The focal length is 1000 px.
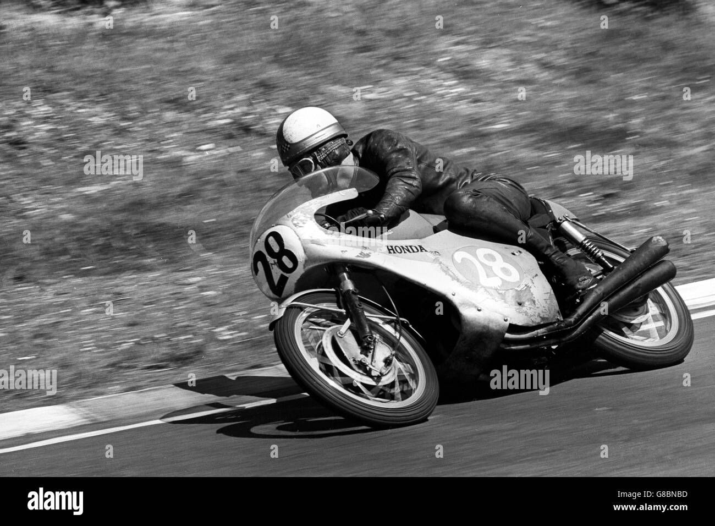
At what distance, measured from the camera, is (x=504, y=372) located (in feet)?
18.1

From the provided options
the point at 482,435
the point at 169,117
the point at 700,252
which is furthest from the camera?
the point at 169,117

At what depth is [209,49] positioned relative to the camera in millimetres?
14102

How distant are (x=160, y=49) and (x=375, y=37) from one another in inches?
122

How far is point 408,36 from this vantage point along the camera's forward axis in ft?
47.9

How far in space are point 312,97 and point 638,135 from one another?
418 cm

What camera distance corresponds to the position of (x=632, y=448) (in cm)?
441

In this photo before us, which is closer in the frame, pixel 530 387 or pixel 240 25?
pixel 530 387

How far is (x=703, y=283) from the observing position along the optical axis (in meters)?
7.43

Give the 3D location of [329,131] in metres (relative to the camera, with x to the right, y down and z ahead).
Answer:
(-0.15, -0.73, 5.52)

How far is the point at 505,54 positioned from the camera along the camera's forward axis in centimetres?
1429

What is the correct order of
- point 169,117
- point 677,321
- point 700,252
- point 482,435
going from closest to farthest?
point 482,435
point 677,321
point 700,252
point 169,117

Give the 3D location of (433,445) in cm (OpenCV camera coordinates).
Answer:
(36, 86, 471)

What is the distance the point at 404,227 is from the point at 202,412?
1677mm

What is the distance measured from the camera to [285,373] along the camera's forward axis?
6613 mm

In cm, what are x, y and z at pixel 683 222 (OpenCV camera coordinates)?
(306, -38, 934)

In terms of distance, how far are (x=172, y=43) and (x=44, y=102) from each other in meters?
2.24

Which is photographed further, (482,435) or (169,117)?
(169,117)

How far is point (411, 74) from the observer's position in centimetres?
1370

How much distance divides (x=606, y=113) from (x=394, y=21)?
389cm

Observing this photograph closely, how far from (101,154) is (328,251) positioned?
7629 millimetres

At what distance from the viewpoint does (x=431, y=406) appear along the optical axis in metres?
4.97

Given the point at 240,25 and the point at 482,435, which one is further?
the point at 240,25
